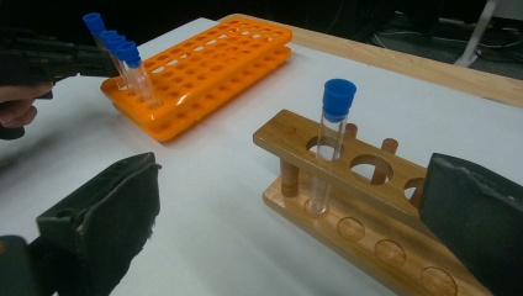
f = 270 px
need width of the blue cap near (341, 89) 1.4 cm.
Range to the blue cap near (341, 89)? 14.1 cm.
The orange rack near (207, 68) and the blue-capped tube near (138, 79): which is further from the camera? The orange rack.
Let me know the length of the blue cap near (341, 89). 2.1 cm.
